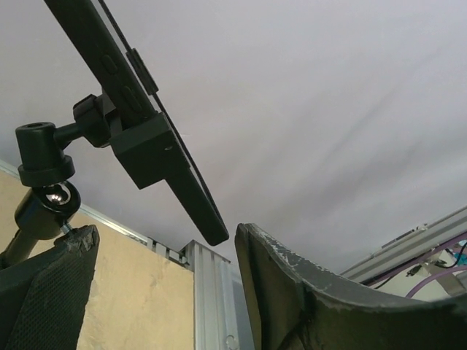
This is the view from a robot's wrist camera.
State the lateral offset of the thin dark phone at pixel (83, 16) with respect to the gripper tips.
left: 24 millimeters
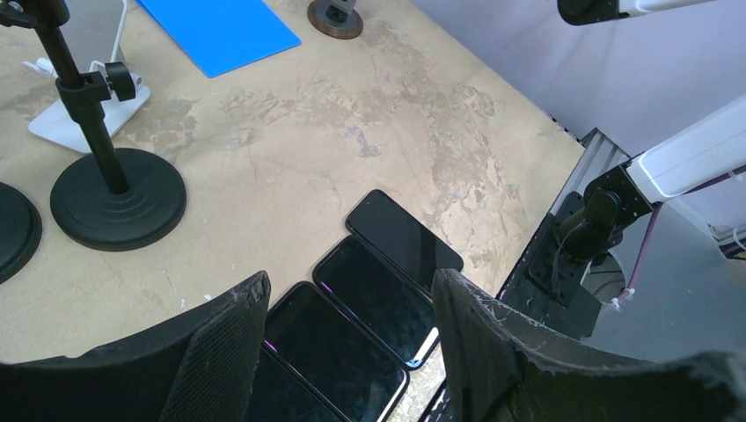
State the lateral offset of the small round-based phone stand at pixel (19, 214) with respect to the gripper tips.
left: 306 millimeters
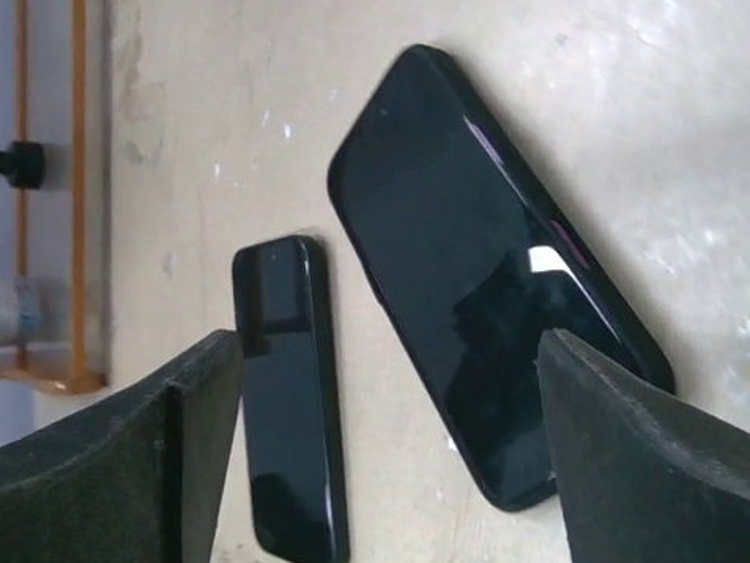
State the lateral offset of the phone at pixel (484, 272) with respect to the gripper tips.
right: 29 millimeters
